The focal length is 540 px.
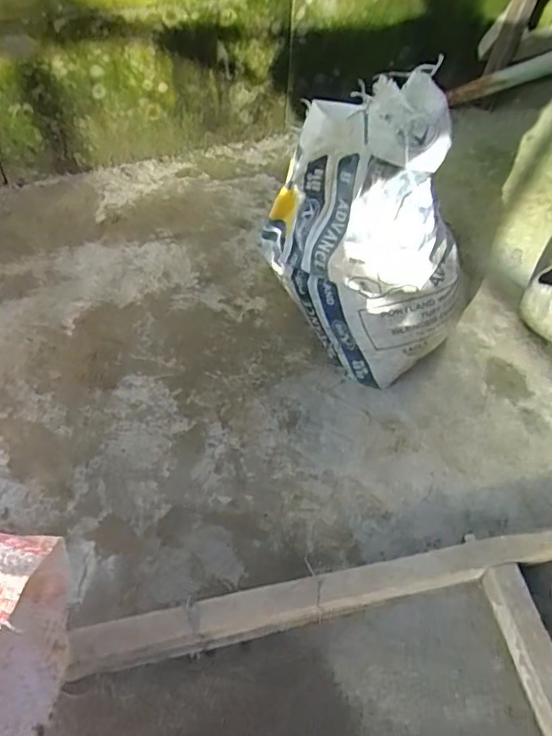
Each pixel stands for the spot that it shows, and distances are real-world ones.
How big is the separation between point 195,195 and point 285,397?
64.0 cm

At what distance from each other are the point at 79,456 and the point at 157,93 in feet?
2.899

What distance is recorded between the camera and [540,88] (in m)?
1.846

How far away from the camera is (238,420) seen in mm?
966

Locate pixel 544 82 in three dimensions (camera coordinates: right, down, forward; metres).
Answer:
(0.917, -0.975, 1.838)

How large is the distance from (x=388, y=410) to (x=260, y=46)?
89.7 cm

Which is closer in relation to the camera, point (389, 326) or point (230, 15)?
point (389, 326)

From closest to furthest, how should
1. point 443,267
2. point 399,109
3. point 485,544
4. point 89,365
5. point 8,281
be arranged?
point 399,109, point 485,544, point 443,267, point 89,365, point 8,281

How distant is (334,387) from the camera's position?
102.2cm

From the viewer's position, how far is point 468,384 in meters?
1.037

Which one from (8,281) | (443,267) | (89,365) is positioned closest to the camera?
(443,267)

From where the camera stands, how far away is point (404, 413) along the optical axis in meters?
0.988

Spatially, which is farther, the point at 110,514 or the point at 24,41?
the point at 24,41

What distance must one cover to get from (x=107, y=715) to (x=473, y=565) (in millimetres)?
529

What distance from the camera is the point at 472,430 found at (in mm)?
984

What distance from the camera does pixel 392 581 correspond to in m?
0.752

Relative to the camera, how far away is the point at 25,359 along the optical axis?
1021mm

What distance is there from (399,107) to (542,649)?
726mm

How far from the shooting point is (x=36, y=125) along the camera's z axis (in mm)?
1231

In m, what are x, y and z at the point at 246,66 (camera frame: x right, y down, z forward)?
(-0.072, -0.730, 1.303)

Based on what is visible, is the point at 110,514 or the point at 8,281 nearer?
the point at 110,514

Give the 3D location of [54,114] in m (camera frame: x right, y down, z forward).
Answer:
(-0.503, -0.576, 1.223)

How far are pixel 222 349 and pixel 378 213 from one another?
0.402 meters
